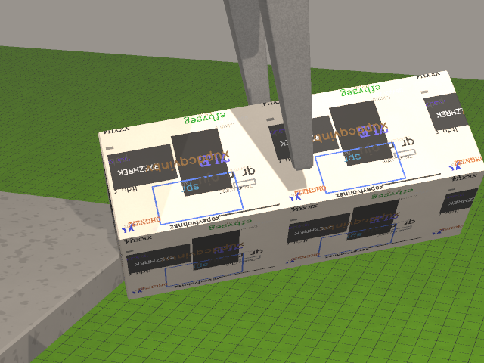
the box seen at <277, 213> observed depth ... 2 ft
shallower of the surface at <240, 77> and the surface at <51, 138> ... the surface at <51, 138>
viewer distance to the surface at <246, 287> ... 9 ft
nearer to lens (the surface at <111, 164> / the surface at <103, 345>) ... the surface at <111, 164>
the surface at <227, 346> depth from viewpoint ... 8 ft
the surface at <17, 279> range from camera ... 3 ft
